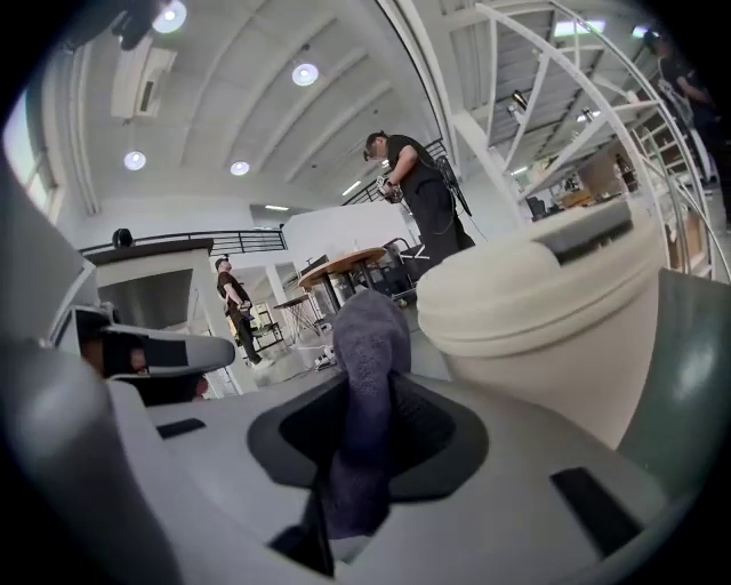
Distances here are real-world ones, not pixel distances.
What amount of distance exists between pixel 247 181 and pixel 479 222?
321.94 inches

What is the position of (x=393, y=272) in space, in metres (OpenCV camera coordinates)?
(0.332, -0.179, 2.124)

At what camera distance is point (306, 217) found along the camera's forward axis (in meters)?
4.912

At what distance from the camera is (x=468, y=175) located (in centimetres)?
430.4

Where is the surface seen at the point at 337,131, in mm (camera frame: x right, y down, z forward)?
(-1009, -5331, 4707)

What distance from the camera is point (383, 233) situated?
3859 mm

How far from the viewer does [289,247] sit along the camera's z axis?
215.20 inches

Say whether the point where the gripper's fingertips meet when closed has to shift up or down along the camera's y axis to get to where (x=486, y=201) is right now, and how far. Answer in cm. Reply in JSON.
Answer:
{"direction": "up", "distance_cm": 271.0}

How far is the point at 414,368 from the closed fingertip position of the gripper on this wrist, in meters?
0.740

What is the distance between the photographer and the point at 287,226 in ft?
17.715

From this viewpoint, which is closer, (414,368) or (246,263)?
(414,368)

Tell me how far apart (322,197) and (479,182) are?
6749 millimetres

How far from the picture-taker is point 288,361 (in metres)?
1.837

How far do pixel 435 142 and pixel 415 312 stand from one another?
17.027 feet

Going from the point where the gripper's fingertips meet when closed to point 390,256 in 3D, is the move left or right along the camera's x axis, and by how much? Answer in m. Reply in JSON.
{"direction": "right", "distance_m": 0.424}

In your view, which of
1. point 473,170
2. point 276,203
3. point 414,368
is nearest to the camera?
point 414,368

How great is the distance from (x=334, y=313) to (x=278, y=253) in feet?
12.699

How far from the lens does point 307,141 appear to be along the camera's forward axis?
475.0 cm

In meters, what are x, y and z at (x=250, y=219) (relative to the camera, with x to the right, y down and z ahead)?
(-4.025, -2.319, 5.101)

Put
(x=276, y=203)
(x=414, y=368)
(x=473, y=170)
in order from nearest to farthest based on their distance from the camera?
(x=414, y=368), (x=473, y=170), (x=276, y=203)

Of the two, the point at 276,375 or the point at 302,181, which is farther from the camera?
the point at 302,181

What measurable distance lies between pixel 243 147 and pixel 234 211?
2.125 m

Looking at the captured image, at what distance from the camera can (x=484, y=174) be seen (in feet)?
13.807

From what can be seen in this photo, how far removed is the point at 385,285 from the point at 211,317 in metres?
2.061

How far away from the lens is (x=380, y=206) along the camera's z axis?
3.797 meters

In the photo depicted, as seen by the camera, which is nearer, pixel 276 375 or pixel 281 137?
pixel 276 375

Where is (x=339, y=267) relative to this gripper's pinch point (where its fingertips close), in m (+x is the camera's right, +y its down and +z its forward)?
(-0.255, -0.236, 1.545)
